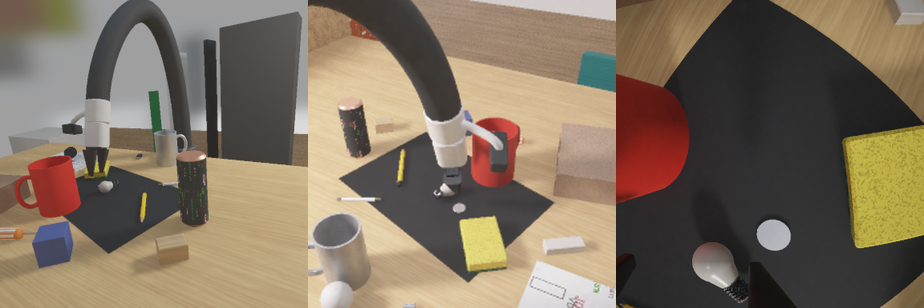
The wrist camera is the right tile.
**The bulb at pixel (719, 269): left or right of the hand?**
right

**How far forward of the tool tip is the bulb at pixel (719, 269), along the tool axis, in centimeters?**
2.0 centimeters

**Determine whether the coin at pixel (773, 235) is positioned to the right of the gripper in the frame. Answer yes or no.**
yes

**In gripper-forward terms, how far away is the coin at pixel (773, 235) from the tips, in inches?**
1.4 inches

